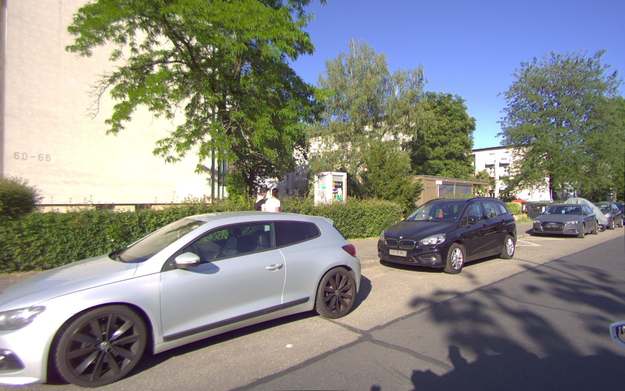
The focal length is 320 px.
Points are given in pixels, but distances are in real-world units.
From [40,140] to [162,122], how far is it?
5118 millimetres

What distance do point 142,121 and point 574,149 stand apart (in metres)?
39.5

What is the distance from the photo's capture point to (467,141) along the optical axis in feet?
118

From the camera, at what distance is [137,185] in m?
16.2

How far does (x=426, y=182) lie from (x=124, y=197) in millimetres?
19816

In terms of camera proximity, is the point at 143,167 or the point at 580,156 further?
the point at 580,156

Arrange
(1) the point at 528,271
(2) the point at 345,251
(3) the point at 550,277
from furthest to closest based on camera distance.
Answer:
1. (1) the point at 528,271
2. (3) the point at 550,277
3. (2) the point at 345,251

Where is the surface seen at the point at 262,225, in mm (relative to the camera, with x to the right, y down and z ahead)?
(-627, 320, 3857)

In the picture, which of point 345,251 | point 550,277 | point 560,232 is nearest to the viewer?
point 345,251

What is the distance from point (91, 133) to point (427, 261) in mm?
15831

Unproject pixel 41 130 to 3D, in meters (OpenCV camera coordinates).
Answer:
(-11.84, -2.78, 13.85)

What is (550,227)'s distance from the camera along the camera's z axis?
547 inches

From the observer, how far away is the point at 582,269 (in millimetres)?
6995

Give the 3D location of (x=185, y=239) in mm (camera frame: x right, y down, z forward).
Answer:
(-1337, 409, 3303)

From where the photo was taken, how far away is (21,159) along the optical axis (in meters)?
13.5

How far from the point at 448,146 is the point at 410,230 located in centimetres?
3034

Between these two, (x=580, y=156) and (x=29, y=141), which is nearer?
(x=29, y=141)

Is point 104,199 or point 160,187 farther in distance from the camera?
point 160,187

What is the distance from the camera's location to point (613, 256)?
8.63m

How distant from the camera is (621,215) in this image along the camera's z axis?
22.0m

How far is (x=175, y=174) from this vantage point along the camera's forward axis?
17395 mm

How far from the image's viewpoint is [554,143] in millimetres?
34432

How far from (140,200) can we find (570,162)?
41000 millimetres
